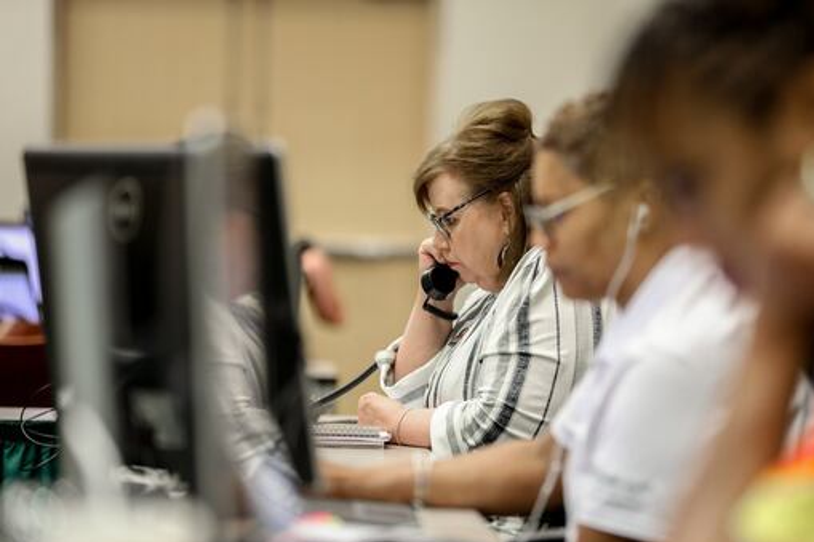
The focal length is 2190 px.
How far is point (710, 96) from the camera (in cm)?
178.7
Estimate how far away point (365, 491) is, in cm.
267.1
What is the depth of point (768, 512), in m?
1.700
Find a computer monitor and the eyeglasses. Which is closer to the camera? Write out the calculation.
Computer monitor: pixel (168, 288), depth ≈ 208.5 cm
Eyeglasses: pixel (562, 207), depth ≈ 251.4 cm
Depths: 208.5 < 251.4
Answer: computer monitor
